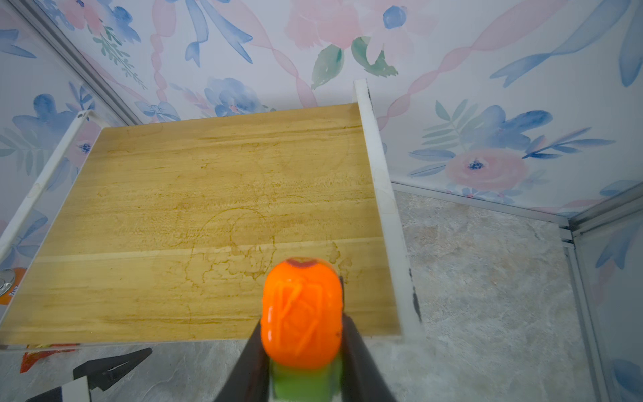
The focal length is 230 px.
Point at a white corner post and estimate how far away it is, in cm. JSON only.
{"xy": [377, 181], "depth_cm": 15.9}
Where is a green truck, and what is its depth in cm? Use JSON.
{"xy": [301, 313], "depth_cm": 6.6}
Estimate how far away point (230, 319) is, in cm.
15.2
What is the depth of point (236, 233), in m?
0.180
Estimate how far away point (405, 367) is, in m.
0.400
